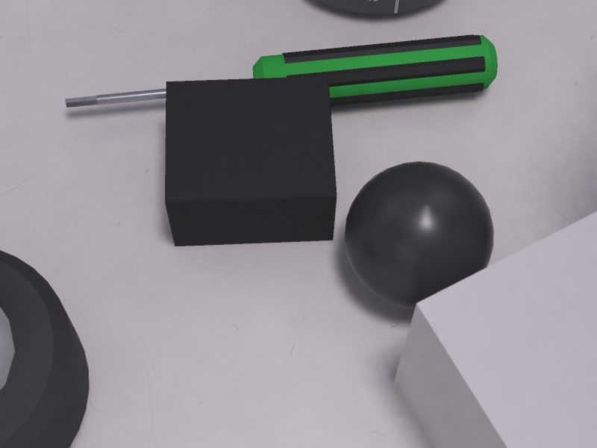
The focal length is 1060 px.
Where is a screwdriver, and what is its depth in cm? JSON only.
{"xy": [369, 71], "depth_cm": 33.5}
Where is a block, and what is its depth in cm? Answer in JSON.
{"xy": [249, 160], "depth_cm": 30.6}
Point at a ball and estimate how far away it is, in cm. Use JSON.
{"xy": [417, 232], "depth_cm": 28.5}
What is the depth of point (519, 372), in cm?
24.4
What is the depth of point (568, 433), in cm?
23.8
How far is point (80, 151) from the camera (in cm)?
34.2
